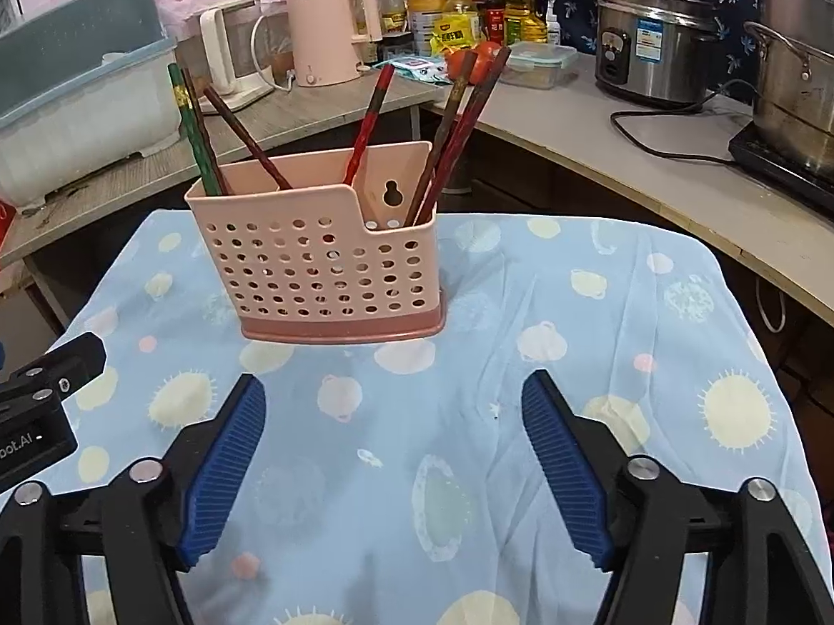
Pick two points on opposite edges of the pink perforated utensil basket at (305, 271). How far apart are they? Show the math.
Physical size ≈ 16.0 cm
Edges: (305, 153), (324, 343)
Size in the image = √((324 − 305)² + (343 − 153)²) = 191 px
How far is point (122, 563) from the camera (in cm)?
4.7
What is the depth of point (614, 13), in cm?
64.4
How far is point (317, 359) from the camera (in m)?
0.358
